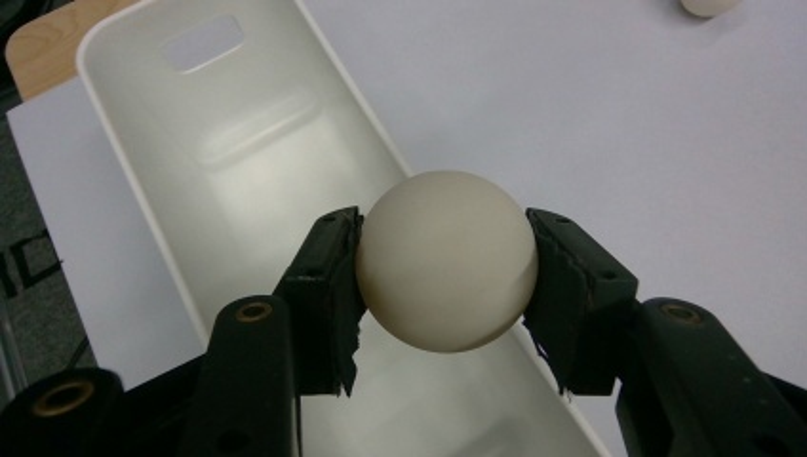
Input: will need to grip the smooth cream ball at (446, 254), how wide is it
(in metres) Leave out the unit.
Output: 0.038
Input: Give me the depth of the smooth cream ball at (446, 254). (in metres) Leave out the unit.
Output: 0.081
